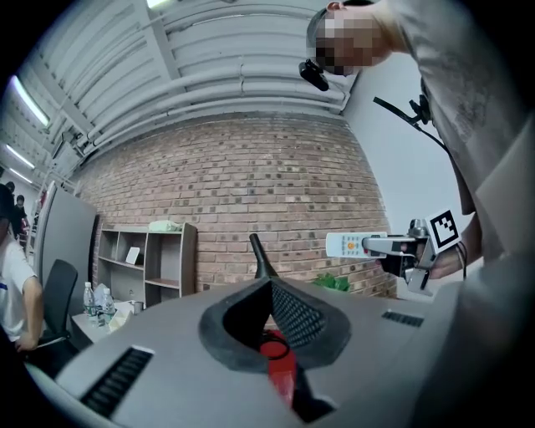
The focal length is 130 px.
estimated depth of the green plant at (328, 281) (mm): 554
